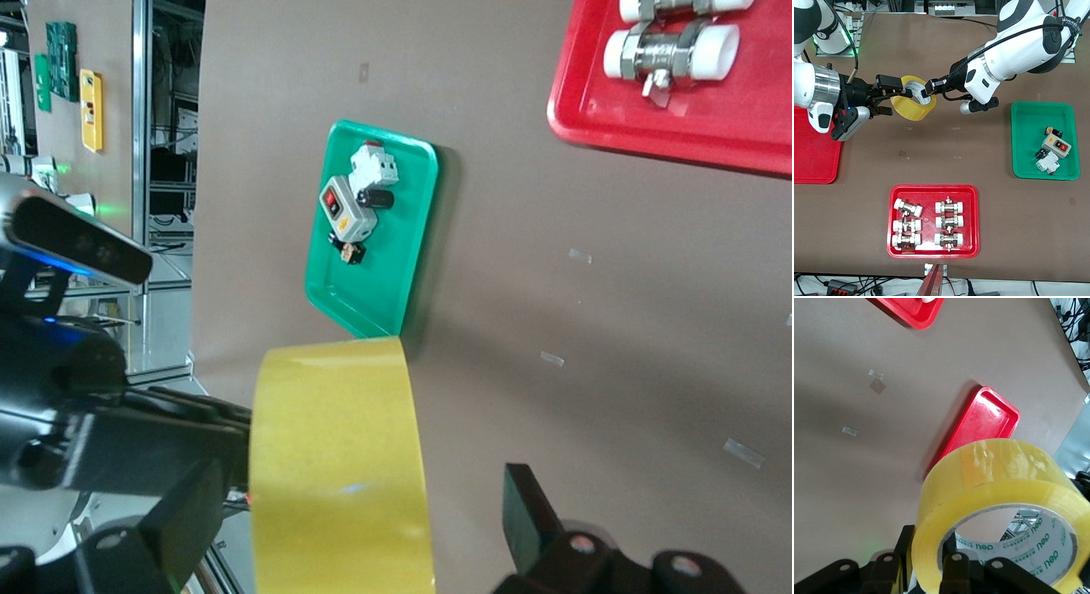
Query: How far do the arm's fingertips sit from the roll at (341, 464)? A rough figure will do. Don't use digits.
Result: Three centimetres
